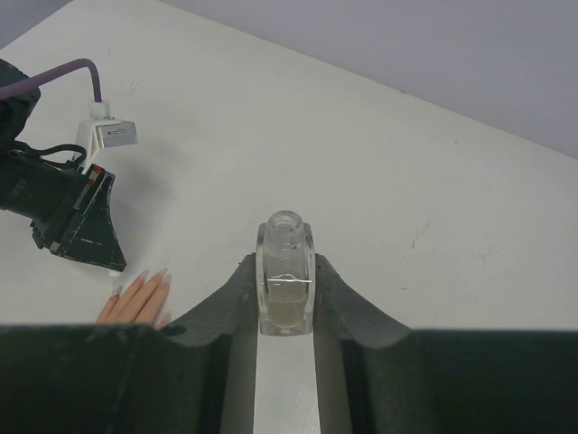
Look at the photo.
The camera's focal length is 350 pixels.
Query: What distance is the spot at (409, 251) from the camera at?
1) 19 inches 2) 10 inches 3) 39 inches 4) 5 inches
Result: 1
Query: In three-dimensional space, how far apart are the spot at (106, 306) and the spot at (534, 271)?
1) 2 inches 2) 22 inches 3) 11 inches 4) 5 inches
Result: 2
Query: Please tell me the depth of the spot at (549, 22) as seen from the camera.
1) 18 inches 2) 27 inches 3) 12 inches
Result: 1
Query: I'd like to know how much farther the spot at (214, 29) is than the spot at (72, 278) from where the camera is.
1) 29 inches 2) 17 inches 3) 6 inches 4) 10 inches
Result: 4
Query: Which one's nearer, the spot at (324, 174) or the spot at (106, 306)?
1) the spot at (106, 306) 2) the spot at (324, 174)
Result: 1
